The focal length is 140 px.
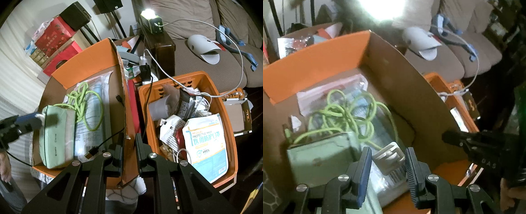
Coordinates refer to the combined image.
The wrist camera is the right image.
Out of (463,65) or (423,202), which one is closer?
(423,202)

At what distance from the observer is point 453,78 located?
2.651ft

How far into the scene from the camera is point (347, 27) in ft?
1.962

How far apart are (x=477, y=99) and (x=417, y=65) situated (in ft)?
3.511

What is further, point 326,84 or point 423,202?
point 326,84

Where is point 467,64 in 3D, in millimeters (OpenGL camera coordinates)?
(529, 315, -892)

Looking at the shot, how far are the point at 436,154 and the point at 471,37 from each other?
1.533 meters

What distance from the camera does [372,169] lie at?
0.201 metres

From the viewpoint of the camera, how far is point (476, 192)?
0.196 feet

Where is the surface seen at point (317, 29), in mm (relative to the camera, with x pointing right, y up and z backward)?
(-376, 396, -550)

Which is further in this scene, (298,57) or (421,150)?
(421,150)

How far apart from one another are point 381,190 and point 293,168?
5.41 inches

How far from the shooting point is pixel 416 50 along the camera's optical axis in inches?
26.94

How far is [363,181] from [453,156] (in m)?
0.191

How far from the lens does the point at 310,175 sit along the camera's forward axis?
0.367ft

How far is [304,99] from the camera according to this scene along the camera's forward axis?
234 mm

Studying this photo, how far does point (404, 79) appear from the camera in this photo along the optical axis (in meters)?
0.259
